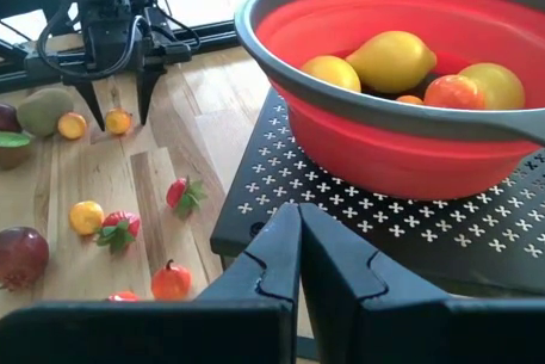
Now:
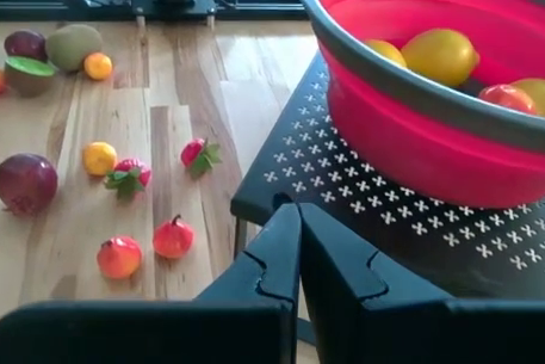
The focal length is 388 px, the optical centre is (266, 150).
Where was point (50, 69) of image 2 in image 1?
[25, 138]
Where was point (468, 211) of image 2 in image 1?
[442, 204]
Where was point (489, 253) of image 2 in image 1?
[468, 242]
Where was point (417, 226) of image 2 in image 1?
[395, 228]
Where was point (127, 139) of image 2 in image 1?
[111, 192]
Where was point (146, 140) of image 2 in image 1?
[130, 189]
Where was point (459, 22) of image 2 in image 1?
[404, 21]
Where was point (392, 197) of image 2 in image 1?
[367, 205]
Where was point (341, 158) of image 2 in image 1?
[312, 175]
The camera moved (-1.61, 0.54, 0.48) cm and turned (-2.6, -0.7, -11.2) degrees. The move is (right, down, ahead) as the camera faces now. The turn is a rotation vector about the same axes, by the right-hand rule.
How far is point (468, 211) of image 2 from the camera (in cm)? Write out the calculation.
Match in image 1: (442, 204)
Lens distortion: small
Corrected for the turn = (442, 204) rotated by (2.6, 0.7, 11.2) degrees = (434, 220)
Parallax in x = 434 - 468 = -34 px
Pixels from centre = 434 - 266 = 168 px
Depth = (focal length * move right - pixels from centre * move ahead) / parallax = (388 * (-1.61) - 168 * 0.48) / (-34) = (-624.68 - 80.64) / (-34) = -705.32 / (-34) = 20.7 cm
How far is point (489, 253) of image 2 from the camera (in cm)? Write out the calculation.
Match in image 1: (468, 242)
Lens distortion: small
Corrected for the turn = (468, 242) rotated by (2.6, 0.7, 11.2) degrees = (452, 262)
Parallax in x = 452 - 489 = -37 px
Pixels from centre = 452 - 266 = 186 px
Depth = (focal length * move right - pixels from centre * move ahead) / parallax = (388 * (-1.61) - 186 * 0.48) / (-37) = (-624.68 - 89.28) / (-37) = -713.96 / (-37) = 19.3 cm
